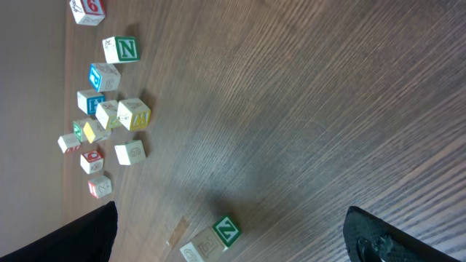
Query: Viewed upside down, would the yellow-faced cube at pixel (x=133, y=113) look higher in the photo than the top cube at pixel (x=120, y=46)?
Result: Yes
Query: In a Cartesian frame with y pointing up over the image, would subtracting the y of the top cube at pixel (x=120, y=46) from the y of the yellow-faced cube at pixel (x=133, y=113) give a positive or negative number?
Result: Negative
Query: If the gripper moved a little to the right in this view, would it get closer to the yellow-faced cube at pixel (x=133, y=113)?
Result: No
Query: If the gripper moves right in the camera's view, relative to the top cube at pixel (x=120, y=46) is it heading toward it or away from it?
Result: Away from it
